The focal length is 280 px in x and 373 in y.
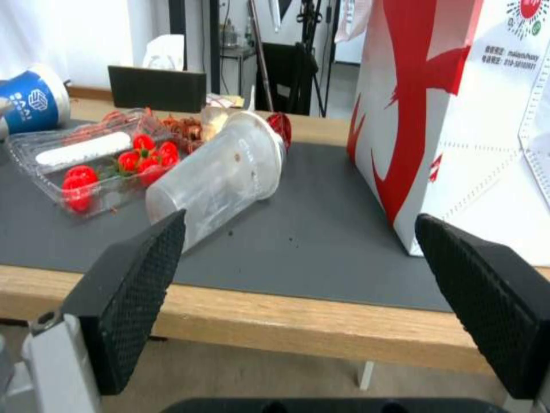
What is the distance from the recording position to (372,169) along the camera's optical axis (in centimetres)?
39.5

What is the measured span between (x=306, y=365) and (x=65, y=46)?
114.4cm

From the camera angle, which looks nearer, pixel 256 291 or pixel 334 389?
pixel 256 291

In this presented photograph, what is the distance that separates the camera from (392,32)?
326 millimetres

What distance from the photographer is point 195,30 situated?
3.666 feet

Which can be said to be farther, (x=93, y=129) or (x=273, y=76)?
(x=273, y=76)

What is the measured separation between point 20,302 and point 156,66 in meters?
0.636

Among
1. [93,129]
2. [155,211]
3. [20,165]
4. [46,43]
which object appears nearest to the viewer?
[155,211]

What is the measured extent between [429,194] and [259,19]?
8.793 ft

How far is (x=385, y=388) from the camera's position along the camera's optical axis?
1.026m

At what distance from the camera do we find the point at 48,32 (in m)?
0.788

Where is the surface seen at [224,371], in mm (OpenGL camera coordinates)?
(-195, -470, -1047)

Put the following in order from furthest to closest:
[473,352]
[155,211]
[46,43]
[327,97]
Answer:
1. [327,97]
2. [46,43]
3. [155,211]
4. [473,352]

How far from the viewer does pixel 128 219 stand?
32.7 cm

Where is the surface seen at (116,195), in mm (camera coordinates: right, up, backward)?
(-196, 10, -337)

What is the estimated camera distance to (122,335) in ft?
0.243

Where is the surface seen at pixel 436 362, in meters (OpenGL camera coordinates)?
(0.126, -0.092, -0.217)

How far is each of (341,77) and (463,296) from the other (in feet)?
9.349

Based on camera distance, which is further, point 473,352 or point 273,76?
point 273,76

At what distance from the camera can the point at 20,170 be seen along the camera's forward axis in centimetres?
38.7

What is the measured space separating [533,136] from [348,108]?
2.689 metres

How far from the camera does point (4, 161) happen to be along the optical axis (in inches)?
16.40
